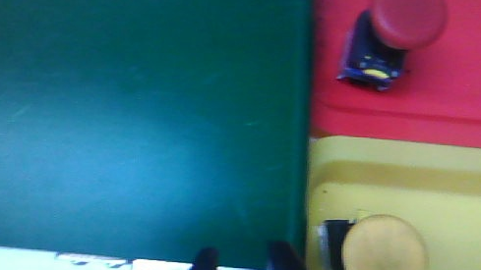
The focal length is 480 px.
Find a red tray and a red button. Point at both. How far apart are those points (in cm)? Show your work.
Red tray: at (480, 88), depth ≈ 32.0 cm
Red button: at (407, 6), depth ≈ 24.6 cm
Difference across the image ≈ 7.9 cm
Depth difference = 32.0 - 24.6 = 7.4 cm
Straight-line distance = √(difference across the image² + depth difference²) = √(7.9² + 7.4²) = 10.8 cm
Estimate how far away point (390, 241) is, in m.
0.22
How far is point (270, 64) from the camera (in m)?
0.24
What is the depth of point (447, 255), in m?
0.30
